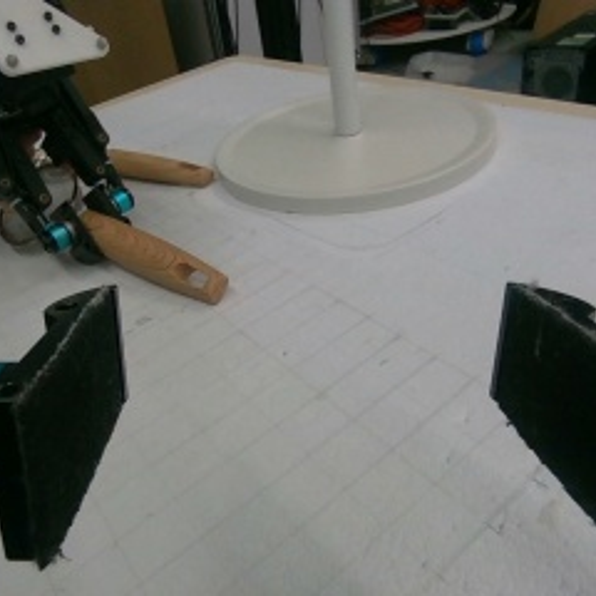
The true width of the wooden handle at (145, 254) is 0.9 inches.
